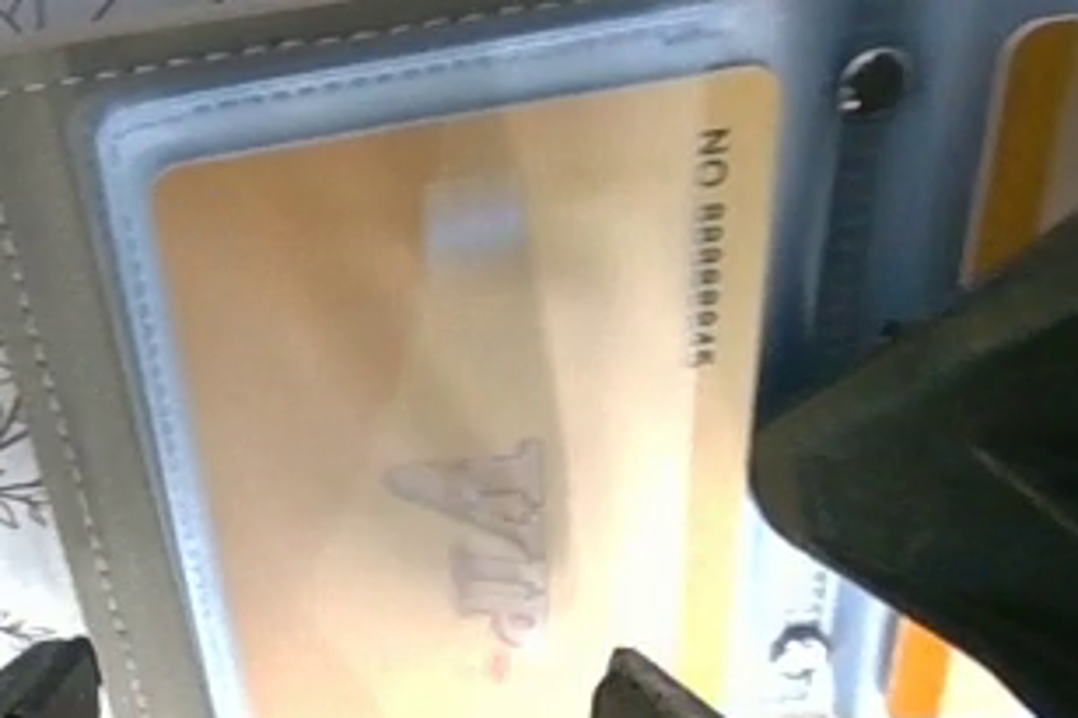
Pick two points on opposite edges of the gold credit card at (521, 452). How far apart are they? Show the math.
Real span ≈ 5.3 cm
Edges: (205, 498), (746, 420)
Span in the image = √((746 − 205)² + (498 − 420)²) = 547 px
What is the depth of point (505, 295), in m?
0.134
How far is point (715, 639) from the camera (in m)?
0.168
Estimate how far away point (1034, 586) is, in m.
0.126
